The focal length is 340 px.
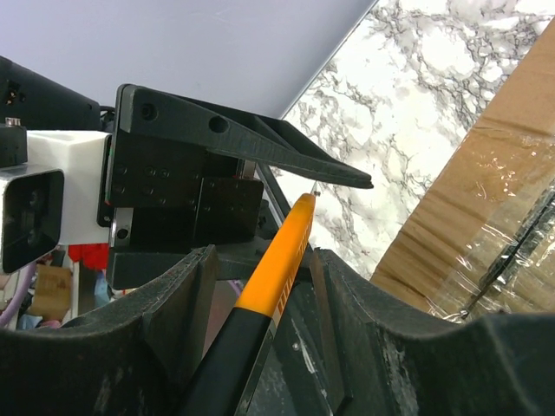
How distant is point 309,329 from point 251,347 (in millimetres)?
464

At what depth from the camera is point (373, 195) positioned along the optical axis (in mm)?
522

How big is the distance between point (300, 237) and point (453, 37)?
1.592 ft

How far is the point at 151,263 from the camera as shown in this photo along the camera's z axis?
0.576ft

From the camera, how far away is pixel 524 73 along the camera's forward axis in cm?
21.9

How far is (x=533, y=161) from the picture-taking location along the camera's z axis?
19.8 cm

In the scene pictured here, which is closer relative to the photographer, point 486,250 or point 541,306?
point 541,306

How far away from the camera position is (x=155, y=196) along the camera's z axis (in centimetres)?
18.2

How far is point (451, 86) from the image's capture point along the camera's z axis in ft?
1.558

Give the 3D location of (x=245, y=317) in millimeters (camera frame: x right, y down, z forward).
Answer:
(-12, 36, 114)

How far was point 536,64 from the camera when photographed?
0.703 ft

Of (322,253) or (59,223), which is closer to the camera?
(322,253)

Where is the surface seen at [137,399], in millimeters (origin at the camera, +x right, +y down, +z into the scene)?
(-30, 40, 71)

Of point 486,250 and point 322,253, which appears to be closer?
point 322,253

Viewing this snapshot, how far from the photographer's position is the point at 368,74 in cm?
59.1

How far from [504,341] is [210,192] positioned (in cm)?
18.4

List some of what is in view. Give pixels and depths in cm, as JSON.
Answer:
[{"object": "orange utility knife", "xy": [282, 251], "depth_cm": 15.3}]

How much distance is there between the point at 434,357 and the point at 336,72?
0.673 m
